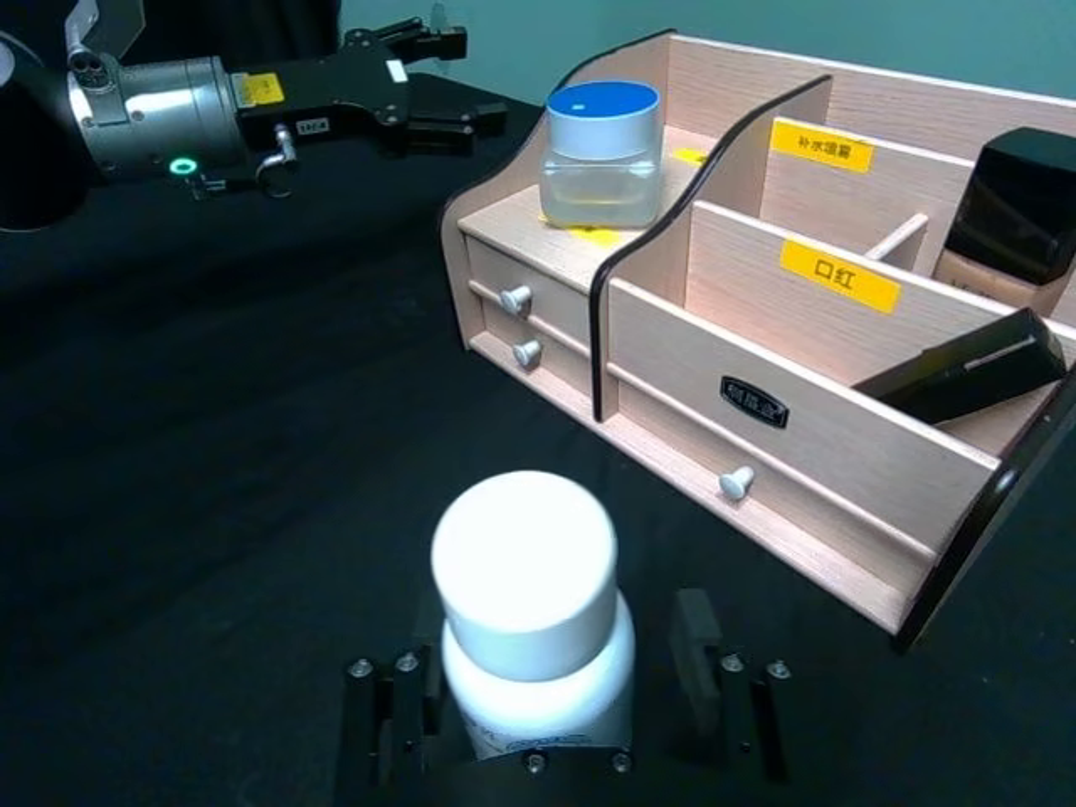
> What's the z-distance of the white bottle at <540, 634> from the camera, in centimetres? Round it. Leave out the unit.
12
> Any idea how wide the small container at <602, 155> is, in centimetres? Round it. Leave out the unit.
5
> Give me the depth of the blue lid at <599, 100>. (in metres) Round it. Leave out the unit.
0.31
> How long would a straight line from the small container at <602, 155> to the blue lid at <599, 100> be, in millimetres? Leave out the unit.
30
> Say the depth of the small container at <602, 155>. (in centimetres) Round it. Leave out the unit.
31
